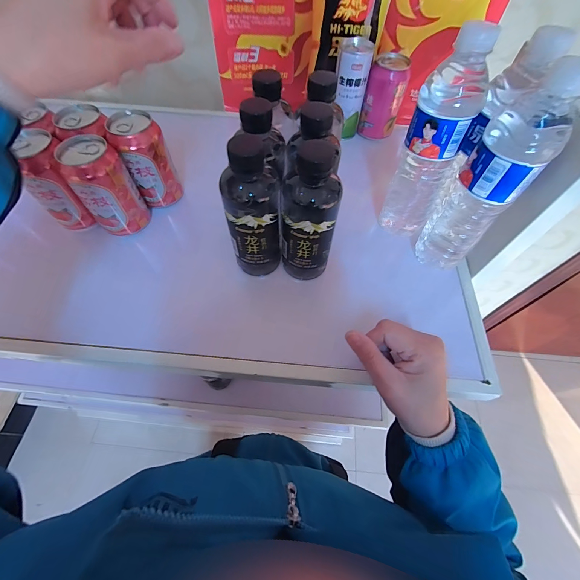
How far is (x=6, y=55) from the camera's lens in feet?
0.53

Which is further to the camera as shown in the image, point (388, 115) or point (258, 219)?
point (388, 115)

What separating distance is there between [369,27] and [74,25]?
0.47m

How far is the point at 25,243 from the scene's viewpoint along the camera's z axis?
46.1 centimetres

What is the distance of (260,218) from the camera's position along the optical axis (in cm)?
28.6

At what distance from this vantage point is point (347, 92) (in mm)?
464

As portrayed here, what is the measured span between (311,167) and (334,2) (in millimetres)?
388

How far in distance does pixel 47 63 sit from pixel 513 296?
1.34 m

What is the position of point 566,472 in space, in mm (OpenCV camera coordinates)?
(1209, 800, 1265)

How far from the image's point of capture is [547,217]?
10.98 inches

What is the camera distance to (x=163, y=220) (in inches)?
18.05

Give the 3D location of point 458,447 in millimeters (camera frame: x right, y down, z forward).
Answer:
(147, 138, 253)

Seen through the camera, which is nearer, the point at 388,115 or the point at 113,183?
the point at 113,183

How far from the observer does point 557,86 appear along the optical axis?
216mm

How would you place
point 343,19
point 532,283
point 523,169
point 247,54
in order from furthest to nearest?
1. point 532,283
2. point 247,54
3. point 343,19
4. point 523,169

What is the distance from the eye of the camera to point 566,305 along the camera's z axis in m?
1.22

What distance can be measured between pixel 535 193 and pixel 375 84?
0.31 m

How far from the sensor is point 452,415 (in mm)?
266

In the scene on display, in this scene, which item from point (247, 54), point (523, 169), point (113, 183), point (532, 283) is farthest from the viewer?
point (532, 283)

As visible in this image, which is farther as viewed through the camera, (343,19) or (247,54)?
(247,54)

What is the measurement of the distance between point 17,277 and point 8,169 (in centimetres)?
40.0

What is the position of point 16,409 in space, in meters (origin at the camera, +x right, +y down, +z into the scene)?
(-1.159, 0.508, 1.223)

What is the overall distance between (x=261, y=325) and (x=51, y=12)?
53.4 cm
